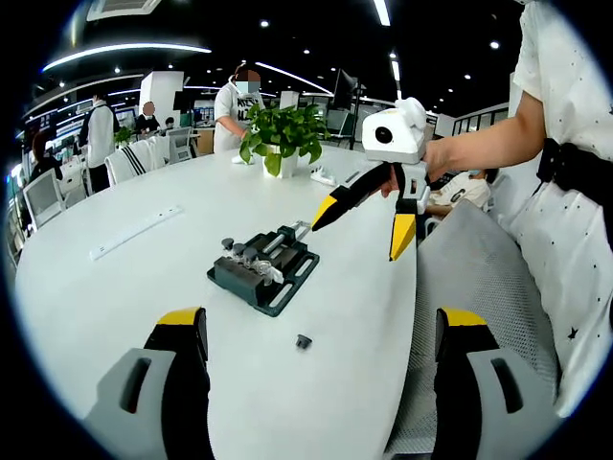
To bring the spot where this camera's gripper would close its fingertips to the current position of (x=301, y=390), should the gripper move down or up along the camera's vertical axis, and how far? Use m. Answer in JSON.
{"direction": "down", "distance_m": 0.115}

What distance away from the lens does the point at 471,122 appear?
345.7 cm

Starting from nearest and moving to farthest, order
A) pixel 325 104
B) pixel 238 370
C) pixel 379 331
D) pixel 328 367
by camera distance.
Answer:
pixel 238 370 → pixel 328 367 → pixel 379 331 → pixel 325 104

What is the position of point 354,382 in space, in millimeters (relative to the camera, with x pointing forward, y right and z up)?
(172, 42, -175)

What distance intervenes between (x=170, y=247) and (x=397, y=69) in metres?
4.999

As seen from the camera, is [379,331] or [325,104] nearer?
[379,331]

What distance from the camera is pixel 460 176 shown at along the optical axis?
1.053m

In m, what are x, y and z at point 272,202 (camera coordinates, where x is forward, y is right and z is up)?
(0.556, -0.124, 0.064)

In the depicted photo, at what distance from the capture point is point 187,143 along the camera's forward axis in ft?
8.076

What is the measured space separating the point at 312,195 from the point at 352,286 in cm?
38.4

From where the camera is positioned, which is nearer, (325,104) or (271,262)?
(271,262)

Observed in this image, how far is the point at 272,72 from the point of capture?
4322 mm

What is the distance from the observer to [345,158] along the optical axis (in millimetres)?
1295

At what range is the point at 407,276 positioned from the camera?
1.130 feet

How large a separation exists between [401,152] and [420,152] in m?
0.026

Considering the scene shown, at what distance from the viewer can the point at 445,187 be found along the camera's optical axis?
1132mm

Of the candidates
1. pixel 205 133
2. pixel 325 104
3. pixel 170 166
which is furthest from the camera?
pixel 325 104

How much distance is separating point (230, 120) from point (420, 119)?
1446mm

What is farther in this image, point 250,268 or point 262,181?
point 262,181

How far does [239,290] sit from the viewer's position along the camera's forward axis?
250mm

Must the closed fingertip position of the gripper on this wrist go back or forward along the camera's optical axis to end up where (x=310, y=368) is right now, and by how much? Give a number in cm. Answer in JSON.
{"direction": "forward", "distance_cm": 7.0}

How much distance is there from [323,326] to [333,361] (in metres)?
0.053

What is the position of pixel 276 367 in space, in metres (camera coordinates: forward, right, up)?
(0.181, -0.045, -0.158)

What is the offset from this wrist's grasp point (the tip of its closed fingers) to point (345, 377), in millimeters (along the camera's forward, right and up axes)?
(63, 28, -111)

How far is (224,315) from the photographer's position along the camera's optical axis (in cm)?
23.0

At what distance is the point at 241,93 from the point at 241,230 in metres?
1.433

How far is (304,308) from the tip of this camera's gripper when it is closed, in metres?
0.161
